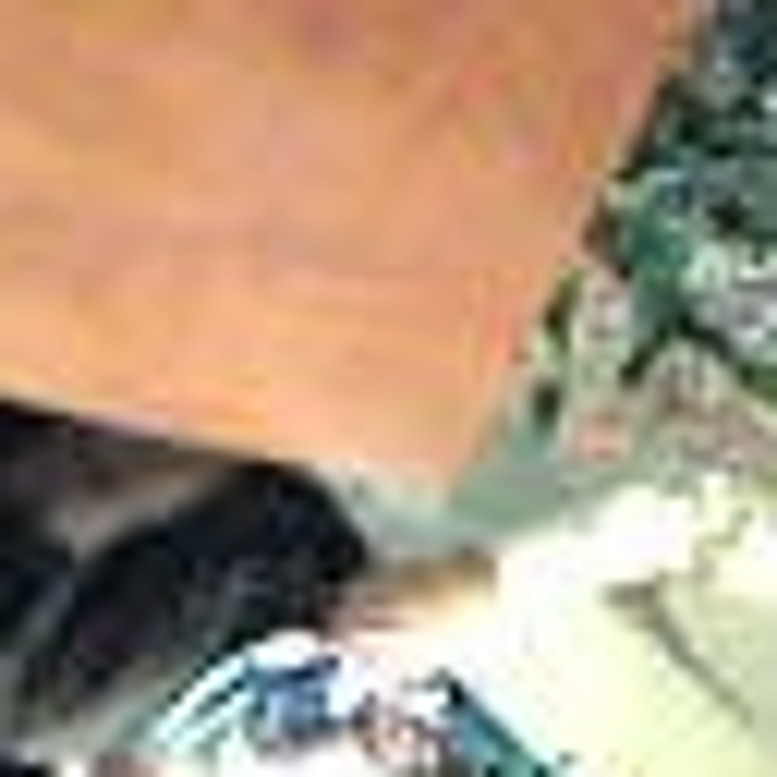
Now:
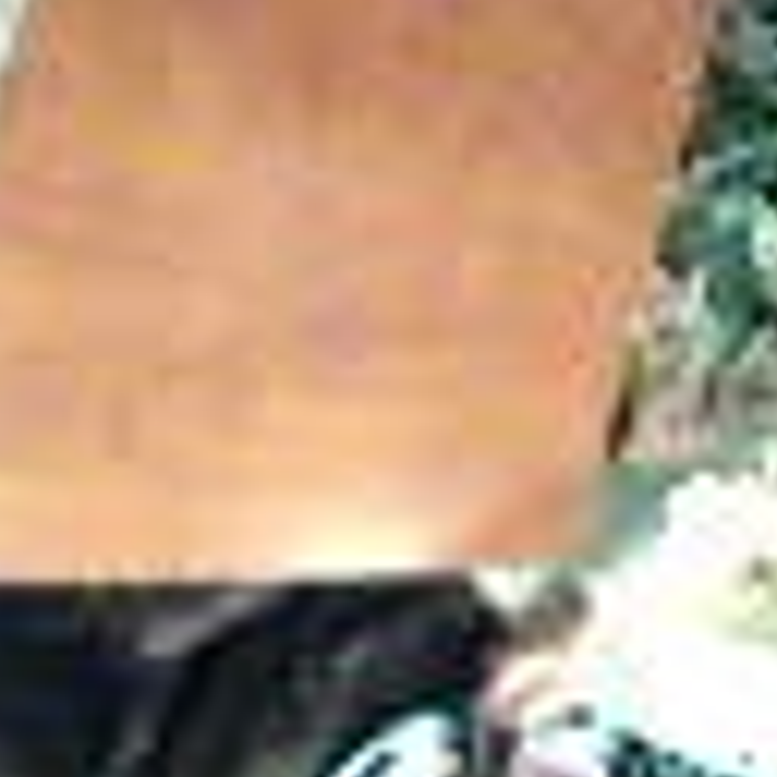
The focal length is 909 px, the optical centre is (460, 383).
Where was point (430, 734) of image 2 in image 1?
[297, 653]
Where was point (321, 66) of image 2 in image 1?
[316, 27]
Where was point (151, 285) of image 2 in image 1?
[138, 174]
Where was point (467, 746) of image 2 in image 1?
[328, 671]
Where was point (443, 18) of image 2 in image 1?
[428, 6]
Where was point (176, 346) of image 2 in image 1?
[147, 228]
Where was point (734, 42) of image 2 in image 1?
[707, 75]
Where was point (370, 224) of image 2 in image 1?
[329, 164]
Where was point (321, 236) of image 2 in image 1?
[286, 165]
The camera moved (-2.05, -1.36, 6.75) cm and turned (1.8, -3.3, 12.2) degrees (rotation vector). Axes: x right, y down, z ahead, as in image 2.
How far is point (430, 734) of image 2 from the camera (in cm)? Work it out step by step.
Match in image 1: (297, 653)
Lens distortion: too large to triangulate
Depth by eye ≈ 67.8 cm
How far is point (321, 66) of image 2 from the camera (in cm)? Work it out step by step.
Match in image 1: (316, 27)
Lens distortion: too large to triangulate
Depth by eye ≈ 32.6 cm
